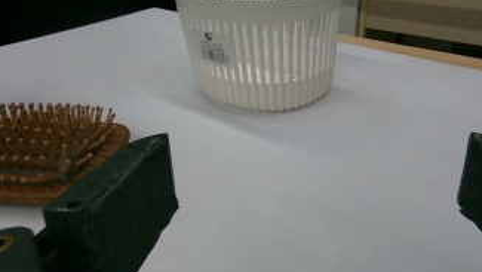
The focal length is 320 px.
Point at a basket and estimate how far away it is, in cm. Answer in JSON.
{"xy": [264, 60], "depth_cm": 27.1}
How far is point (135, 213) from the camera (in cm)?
7.3
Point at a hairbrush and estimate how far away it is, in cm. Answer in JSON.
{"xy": [42, 144], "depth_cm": 21.1}
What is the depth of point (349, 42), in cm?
51.3
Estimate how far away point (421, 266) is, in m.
0.164
